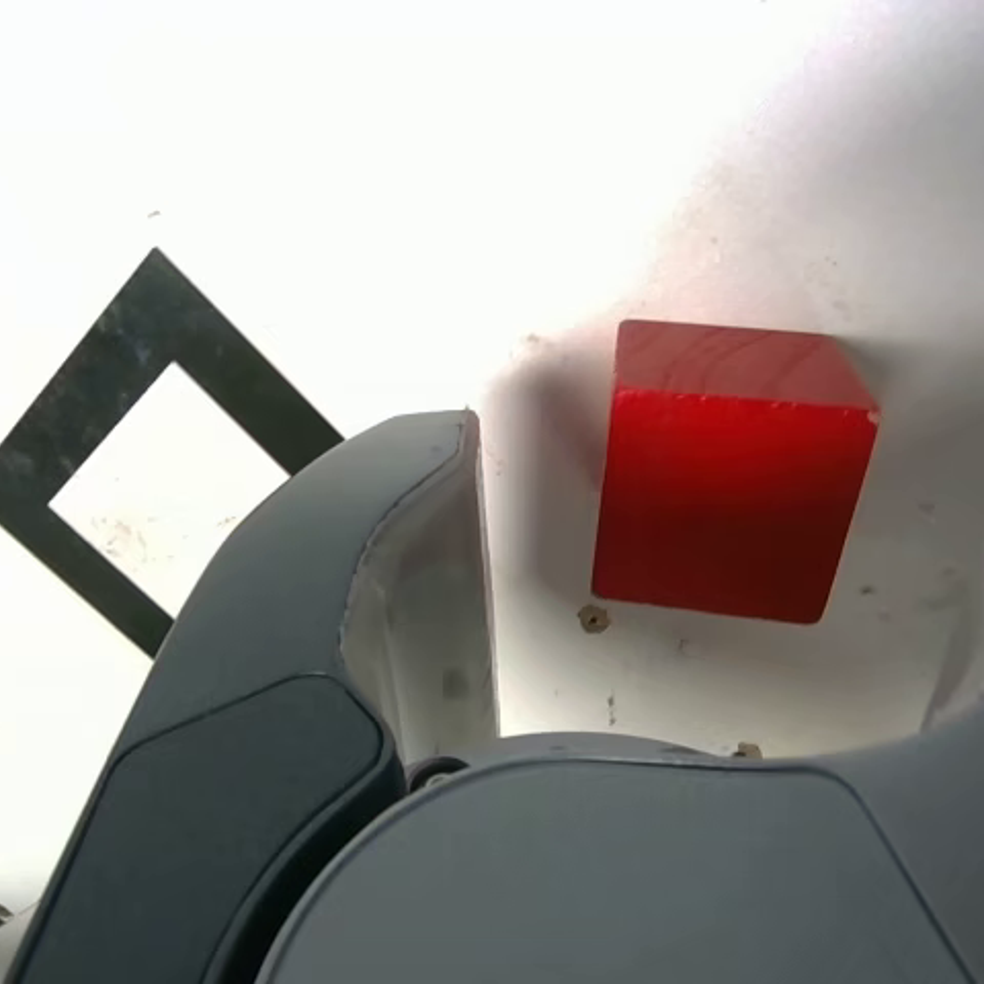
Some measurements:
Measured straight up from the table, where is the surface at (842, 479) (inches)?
about 1.6 inches

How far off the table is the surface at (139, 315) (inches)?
about 0.0 inches

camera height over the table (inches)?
about 6.3 inches

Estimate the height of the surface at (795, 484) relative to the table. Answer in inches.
about 1.6 inches

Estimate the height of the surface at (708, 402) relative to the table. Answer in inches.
about 1.6 inches

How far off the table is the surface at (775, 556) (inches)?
about 1.6 inches

